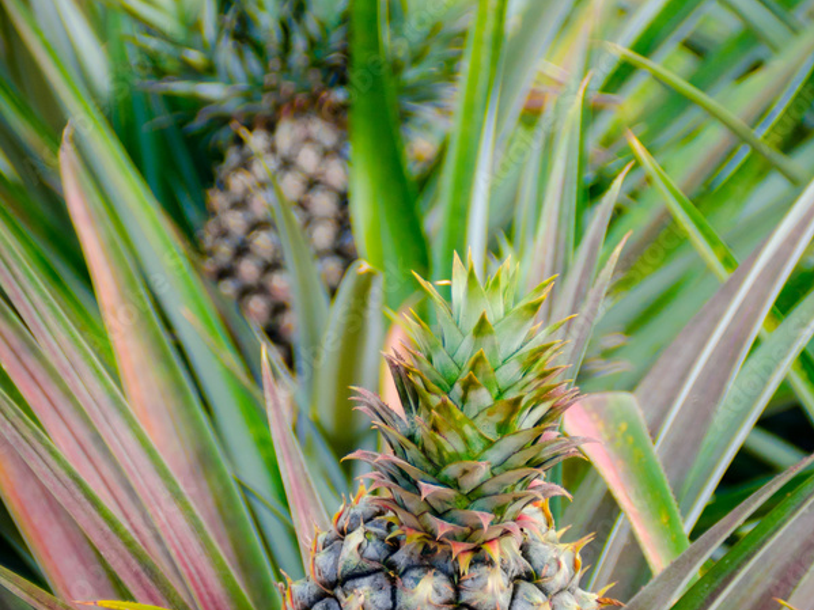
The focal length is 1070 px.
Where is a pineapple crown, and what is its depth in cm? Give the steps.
Pixel: (472, 415)
Edge pixels: (453, 550), (499, 268)
Span in pixels = √((499 - 453)² + (550 - 268)²) = 286 px
True span ≈ 11.0 cm
Distance from the camera = focal length · true span / span in pixels = 1070 · 11.0 / 286 = 41.2 cm
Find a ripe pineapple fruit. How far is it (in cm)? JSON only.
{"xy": [450, 594], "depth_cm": 40.8}
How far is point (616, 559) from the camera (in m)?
0.532
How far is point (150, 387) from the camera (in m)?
0.554
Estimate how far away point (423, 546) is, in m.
0.422
